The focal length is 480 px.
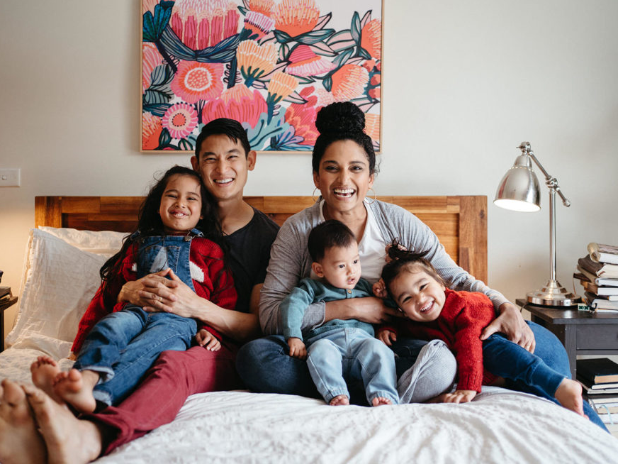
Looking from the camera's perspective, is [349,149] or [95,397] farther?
[349,149]

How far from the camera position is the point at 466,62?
7.61 ft

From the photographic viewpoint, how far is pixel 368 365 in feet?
4.21

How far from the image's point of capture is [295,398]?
4.05 feet

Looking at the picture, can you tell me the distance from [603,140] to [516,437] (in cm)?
191

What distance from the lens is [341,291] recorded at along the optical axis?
60.6 inches

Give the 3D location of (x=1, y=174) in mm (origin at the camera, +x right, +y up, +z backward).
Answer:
(-1511, 283, -2317)

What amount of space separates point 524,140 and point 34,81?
94.5 inches

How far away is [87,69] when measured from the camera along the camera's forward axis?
7.56 ft

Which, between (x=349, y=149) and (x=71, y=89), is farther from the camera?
(x=71, y=89)

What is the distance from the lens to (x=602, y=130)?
233 cm

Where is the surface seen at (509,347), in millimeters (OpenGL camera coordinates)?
(542, -312, -1310)

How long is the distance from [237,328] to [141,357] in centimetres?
42

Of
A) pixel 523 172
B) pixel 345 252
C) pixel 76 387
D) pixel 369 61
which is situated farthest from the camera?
pixel 369 61

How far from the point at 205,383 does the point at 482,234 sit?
1.49 m

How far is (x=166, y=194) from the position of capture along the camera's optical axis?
1679 mm

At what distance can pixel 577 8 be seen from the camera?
231cm

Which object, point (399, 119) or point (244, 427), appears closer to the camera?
point (244, 427)

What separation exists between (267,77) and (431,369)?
1593 millimetres

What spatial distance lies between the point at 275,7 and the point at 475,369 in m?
1.85

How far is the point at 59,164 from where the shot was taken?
7.63 feet

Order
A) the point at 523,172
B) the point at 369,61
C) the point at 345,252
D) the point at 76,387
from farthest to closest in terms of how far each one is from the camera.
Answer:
the point at 369,61 > the point at 523,172 > the point at 345,252 > the point at 76,387

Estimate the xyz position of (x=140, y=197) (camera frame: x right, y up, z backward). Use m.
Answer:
(-0.80, 0.16, -2.27)
